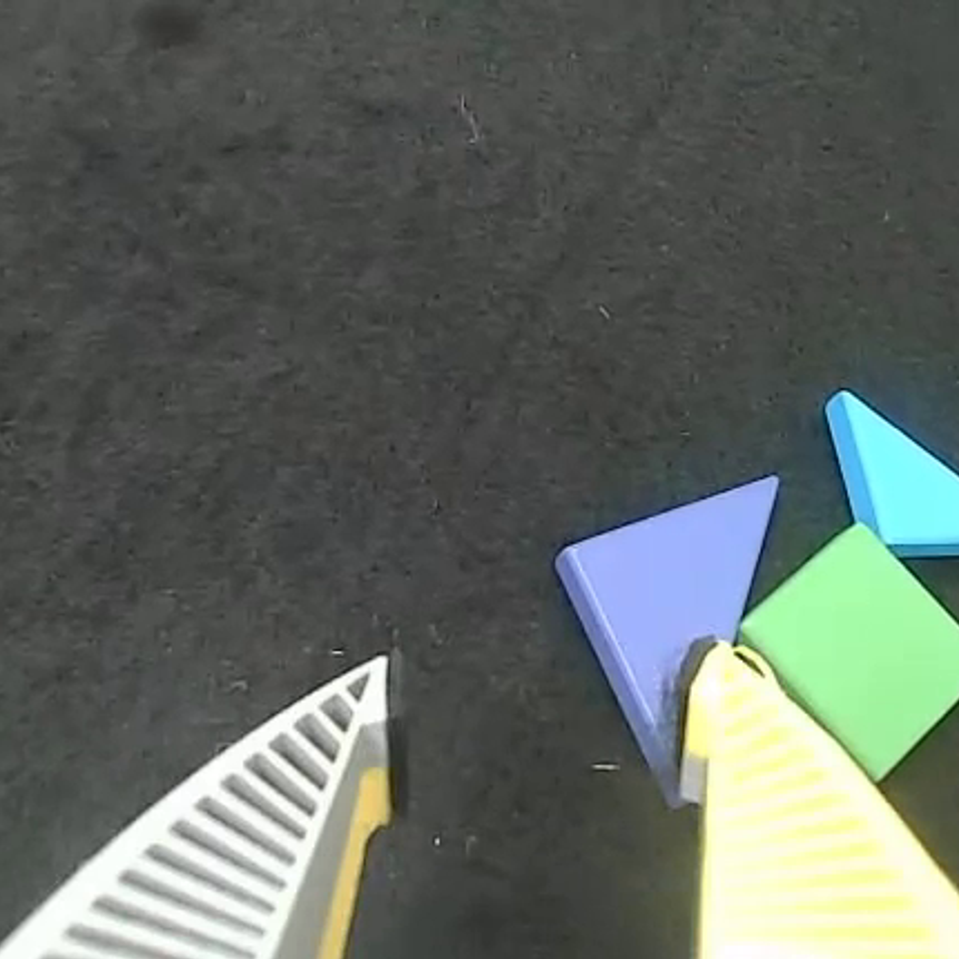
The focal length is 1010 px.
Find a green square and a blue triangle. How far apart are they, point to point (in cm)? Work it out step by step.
Green square: at (859, 641), depth ~ 18.1 cm
Blue triangle: at (908, 496), depth ~ 19.6 cm
Offset in the image plane ~ 3.0 cm
Depth offset = 19.6 - 18.1 = 1.5 cm
Straight-line distance = sqrt(offset in the image plane**2 + depth offset**2) = sqrt(3.0**2 + 1.5**2) = 3.4 cm
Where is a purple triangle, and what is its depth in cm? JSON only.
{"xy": [656, 585], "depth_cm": 17.9}
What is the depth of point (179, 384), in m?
0.189
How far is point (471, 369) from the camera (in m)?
0.201
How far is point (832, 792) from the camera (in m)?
0.108
